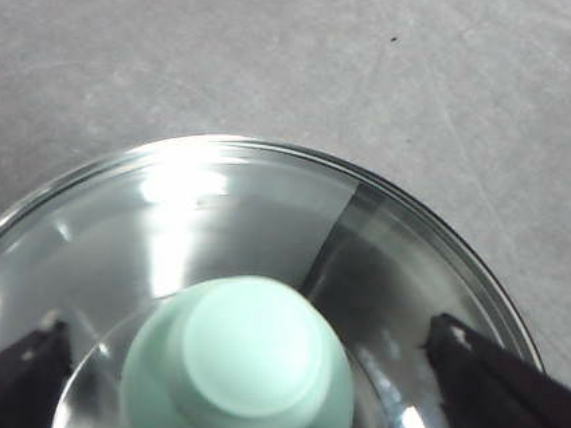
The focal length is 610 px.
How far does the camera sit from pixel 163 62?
389 millimetres

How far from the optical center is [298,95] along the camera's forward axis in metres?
0.391

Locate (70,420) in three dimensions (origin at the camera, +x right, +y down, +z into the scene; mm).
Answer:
(-60, 57, 169)

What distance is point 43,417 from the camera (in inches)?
4.29

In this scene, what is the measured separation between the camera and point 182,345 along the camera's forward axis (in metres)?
0.112

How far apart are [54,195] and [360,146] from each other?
243 mm

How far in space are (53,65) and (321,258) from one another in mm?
263

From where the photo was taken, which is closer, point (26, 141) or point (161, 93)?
point (26, 141)

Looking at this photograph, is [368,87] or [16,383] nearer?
[16,383]

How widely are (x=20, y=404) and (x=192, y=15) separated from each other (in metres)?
0.358

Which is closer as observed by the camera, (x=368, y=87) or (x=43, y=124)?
(x=43, y=124)

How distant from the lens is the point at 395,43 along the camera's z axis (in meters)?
0.427

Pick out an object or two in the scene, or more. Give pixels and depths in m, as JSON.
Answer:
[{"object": "knob", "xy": [238, 385], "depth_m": 0.109}]

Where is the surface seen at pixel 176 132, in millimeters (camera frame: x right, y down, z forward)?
(-66, -49, 363)

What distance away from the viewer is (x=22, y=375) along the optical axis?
99 mm

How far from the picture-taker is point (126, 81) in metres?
0.377

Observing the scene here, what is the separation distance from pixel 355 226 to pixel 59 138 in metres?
0.224

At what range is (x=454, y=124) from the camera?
1.301 ft
